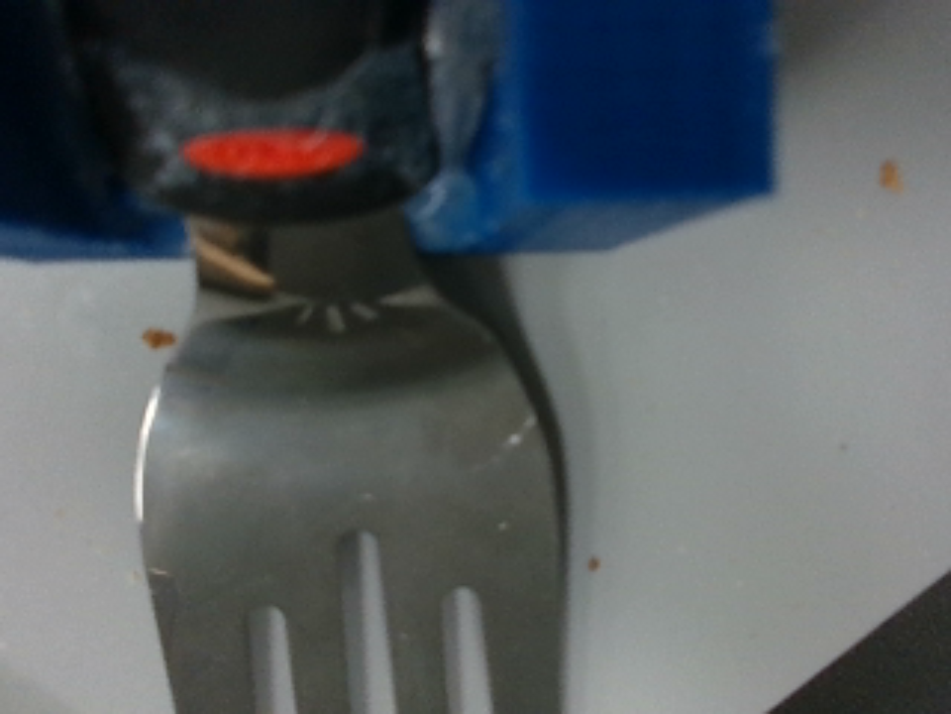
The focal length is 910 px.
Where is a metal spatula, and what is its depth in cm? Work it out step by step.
Position in the image: (319, 420)
Edges: (141, 464), (551, 464)
Apparent size = 551 - 141 = 410 px
Actual size ≈ 4.0 cm
Depth = focal length × actual size / apparent size = 910 × 4.0 / 410 = 8.9 cm
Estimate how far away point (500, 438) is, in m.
0.09
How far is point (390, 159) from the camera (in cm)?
5.3
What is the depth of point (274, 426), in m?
0.08
